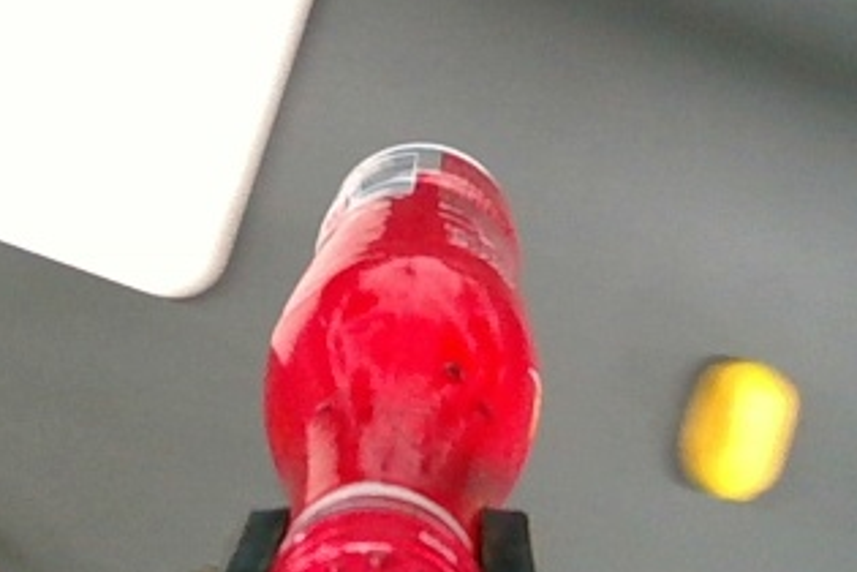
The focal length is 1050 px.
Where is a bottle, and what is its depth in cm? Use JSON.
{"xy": [404, 374], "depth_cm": 16.1}
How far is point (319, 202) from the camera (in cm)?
62.9
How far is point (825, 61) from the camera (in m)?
0.616
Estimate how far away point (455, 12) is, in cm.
61.9
